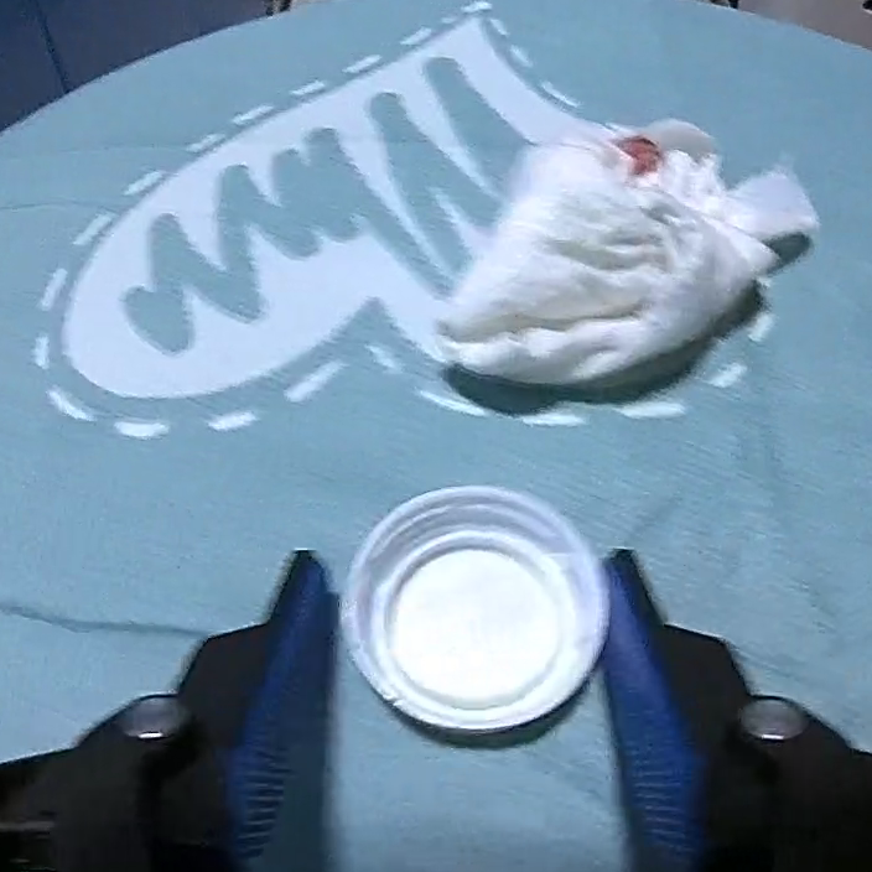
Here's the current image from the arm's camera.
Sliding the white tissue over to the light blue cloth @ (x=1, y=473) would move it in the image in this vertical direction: down.
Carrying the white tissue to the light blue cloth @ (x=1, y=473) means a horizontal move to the left in the frame.
